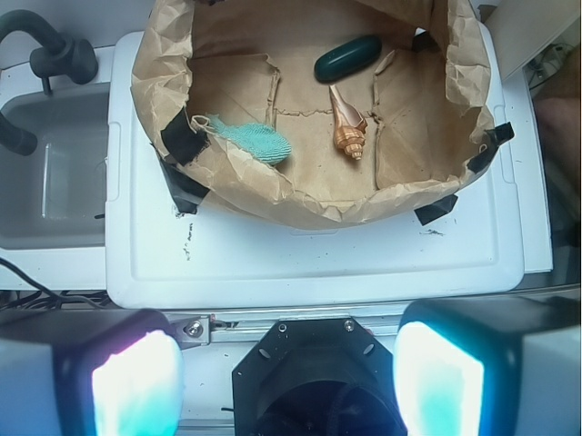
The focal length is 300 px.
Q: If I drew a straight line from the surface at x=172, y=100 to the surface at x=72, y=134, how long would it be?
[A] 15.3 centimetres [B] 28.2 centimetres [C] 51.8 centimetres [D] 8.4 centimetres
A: B
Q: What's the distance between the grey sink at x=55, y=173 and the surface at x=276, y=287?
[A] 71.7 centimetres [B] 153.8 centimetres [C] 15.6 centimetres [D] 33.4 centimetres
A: D
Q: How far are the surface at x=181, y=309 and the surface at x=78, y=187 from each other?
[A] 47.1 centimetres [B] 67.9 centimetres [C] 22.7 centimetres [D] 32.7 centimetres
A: C
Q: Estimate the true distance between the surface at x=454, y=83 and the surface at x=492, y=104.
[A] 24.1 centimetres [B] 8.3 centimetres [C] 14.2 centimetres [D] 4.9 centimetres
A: C
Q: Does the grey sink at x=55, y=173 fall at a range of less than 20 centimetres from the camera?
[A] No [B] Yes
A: A
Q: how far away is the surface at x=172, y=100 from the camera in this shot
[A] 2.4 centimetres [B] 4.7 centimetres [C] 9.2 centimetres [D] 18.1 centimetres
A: D
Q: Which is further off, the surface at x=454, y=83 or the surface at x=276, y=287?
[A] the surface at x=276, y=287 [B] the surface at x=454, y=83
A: A
